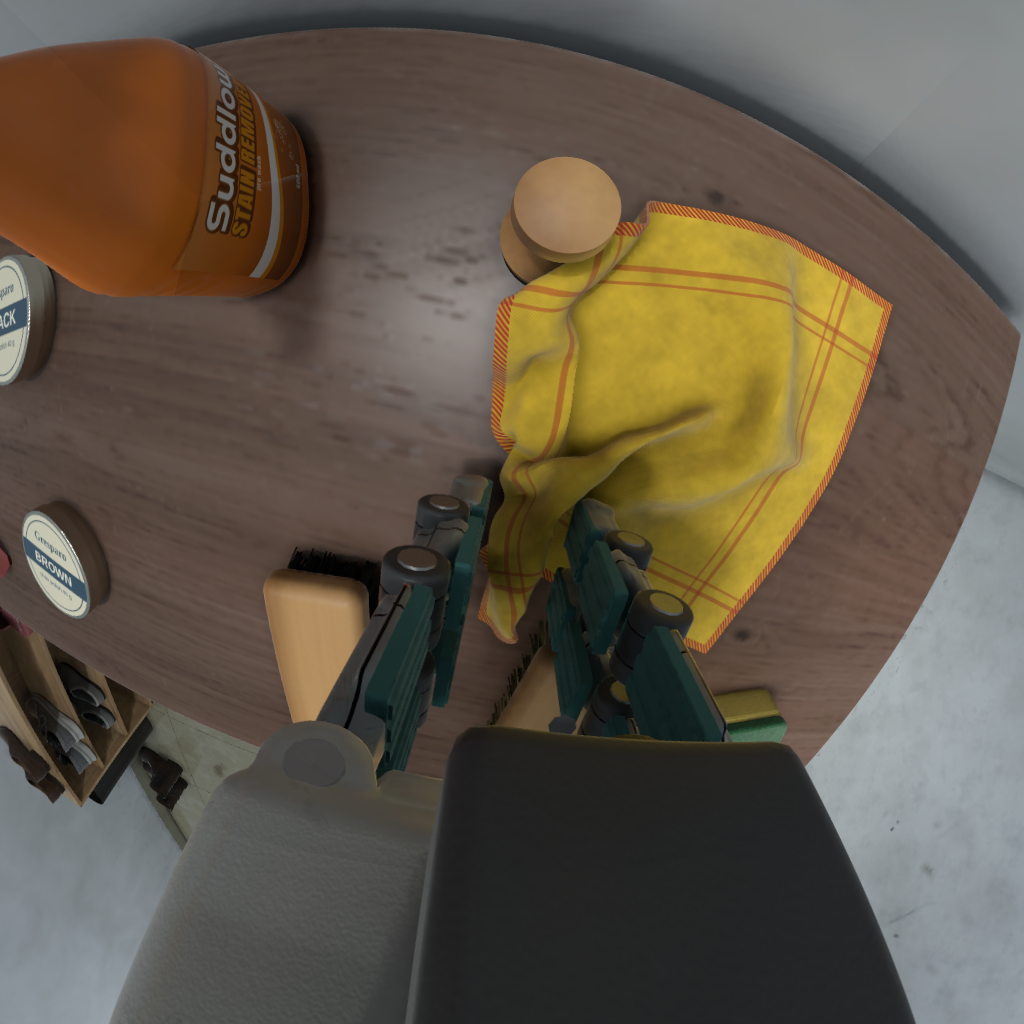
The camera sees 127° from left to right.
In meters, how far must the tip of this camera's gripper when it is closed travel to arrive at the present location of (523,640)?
0.079

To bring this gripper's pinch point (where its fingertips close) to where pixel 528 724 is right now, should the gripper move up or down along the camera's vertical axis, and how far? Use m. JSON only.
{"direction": "down", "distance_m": 0.074}

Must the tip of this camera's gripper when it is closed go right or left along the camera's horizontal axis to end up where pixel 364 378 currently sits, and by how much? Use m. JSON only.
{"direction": "left", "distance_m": 0.061}

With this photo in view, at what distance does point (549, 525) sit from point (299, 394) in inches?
4.52

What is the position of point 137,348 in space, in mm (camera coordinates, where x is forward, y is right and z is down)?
(160, -181, -79)

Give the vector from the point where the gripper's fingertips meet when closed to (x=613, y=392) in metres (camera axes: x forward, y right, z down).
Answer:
(0.021, 0.036, -0.067)

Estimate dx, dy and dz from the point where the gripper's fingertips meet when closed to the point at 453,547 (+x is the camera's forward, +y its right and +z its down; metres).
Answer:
(-0.037, -0.017, -0.012)

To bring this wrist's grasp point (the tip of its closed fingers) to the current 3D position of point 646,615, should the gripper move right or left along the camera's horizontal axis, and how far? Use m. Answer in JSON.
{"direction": "right", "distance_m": 0.026}

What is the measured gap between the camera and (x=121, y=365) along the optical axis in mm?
163

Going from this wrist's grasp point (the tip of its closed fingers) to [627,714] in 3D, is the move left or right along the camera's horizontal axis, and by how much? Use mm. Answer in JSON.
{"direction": "right", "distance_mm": 25}

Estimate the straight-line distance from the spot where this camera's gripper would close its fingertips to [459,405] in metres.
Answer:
0.071

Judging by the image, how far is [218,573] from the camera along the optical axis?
8.11 inches

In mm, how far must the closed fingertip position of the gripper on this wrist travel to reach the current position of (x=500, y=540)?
24

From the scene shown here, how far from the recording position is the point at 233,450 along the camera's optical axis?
0.593 feet

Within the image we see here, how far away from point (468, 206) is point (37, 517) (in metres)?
0.297

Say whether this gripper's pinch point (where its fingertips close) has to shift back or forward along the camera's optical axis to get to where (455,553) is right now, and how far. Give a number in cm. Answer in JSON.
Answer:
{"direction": "back", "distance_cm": 3.5}

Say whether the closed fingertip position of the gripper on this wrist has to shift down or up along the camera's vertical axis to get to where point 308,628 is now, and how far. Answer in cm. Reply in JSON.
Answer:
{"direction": "down", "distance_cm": 2.7}

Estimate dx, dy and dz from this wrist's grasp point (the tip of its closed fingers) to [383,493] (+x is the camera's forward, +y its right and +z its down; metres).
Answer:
(0.040, -0.057, -0.029)

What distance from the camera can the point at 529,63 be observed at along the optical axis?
11.8 cm

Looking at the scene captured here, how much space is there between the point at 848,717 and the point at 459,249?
62.84 inches
